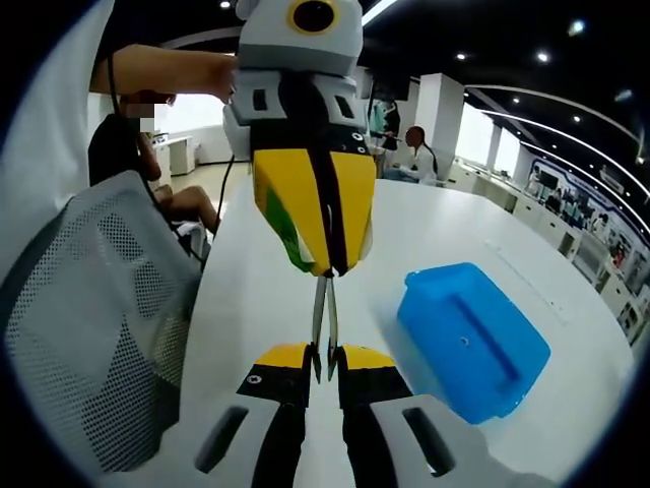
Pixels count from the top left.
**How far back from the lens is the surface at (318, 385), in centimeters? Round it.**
15 cm or so.

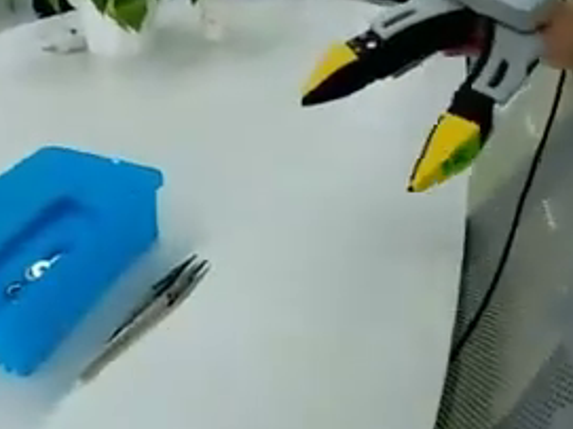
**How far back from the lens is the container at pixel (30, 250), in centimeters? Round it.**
30 cm or so.

